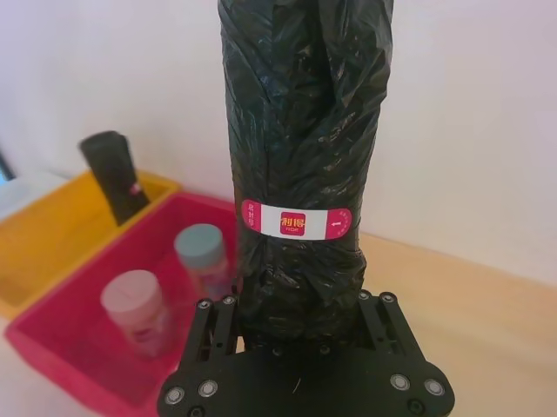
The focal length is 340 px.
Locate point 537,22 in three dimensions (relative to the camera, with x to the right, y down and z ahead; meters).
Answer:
(0.153, -0.111, 0.203)

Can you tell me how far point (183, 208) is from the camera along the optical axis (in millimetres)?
459

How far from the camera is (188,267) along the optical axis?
0.35 m

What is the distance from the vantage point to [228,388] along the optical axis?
10.2 cm

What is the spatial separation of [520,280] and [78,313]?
1.409 ft

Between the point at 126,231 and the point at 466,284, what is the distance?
14.50 inches

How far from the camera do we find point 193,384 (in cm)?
10.4

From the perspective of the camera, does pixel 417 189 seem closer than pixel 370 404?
No

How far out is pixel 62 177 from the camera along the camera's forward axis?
0.65 meters

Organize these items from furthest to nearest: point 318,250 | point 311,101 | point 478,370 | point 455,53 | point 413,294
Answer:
point 413,294 > point 478,370 > point 455,53 > point 318,250 > point 311,101

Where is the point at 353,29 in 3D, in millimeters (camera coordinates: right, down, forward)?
(18, -44, 83)

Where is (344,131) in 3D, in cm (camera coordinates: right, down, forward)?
(1.8, -2.1, 9.5)

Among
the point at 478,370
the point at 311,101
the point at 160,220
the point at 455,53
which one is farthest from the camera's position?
the point at 160,220

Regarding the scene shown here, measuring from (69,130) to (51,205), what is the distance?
0.15 m

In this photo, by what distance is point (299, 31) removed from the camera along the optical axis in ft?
0.27

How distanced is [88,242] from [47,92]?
9.82 inches

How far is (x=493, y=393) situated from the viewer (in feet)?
0.93

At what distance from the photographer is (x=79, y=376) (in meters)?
0.26

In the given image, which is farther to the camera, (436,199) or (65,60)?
(65,60)

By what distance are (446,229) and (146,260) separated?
34.3 centimetres

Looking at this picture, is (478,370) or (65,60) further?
(65,60)

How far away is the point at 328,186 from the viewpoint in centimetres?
10.1
